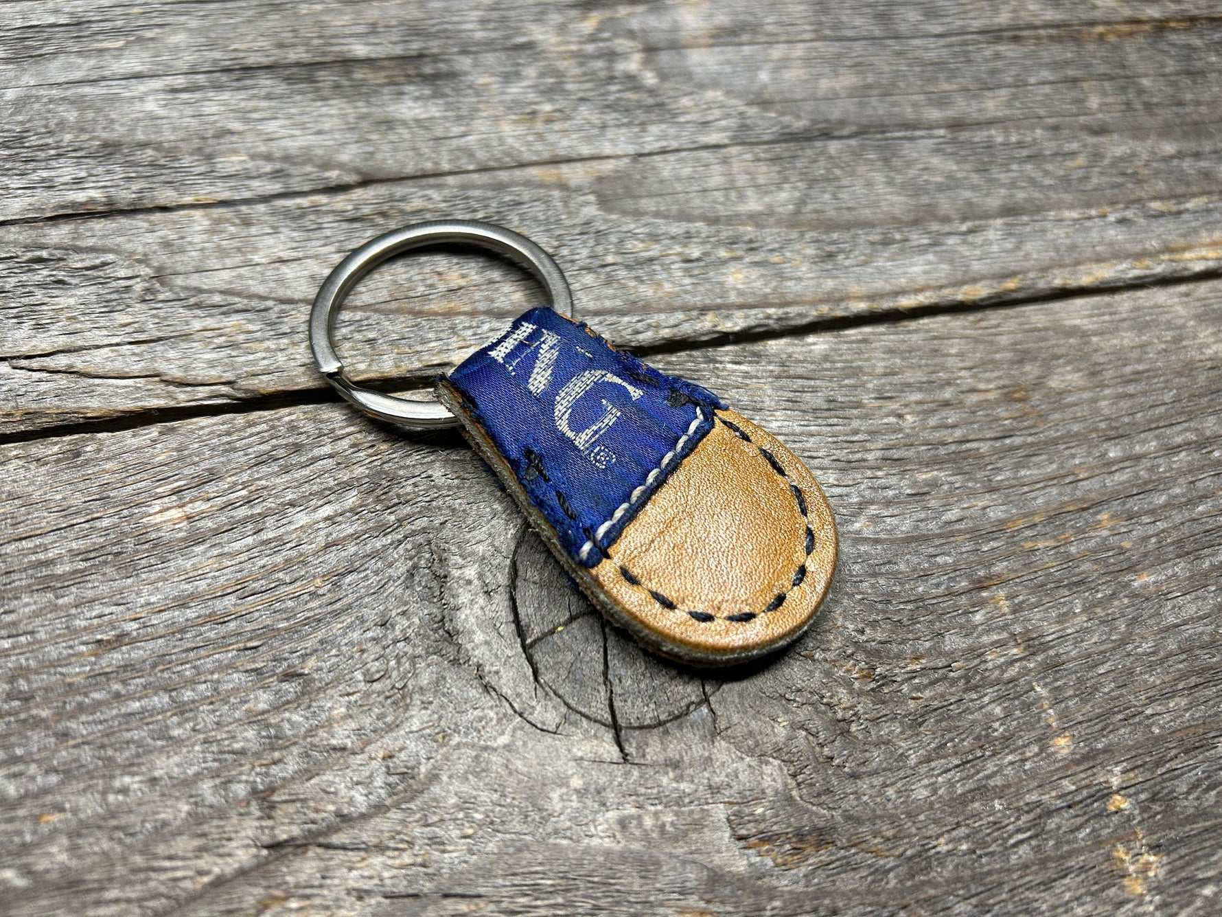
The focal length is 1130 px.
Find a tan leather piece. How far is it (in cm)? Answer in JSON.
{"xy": [701, 548], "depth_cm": 13.5}
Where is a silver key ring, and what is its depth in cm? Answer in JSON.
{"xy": [405, 244], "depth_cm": 16.4}
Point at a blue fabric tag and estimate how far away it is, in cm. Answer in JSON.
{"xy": [581, 423], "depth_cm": 14.1}
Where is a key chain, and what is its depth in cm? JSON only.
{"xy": [621, 466], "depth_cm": 13.9}
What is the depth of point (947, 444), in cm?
16.0
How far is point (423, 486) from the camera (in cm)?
15.0
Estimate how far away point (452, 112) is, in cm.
18.7
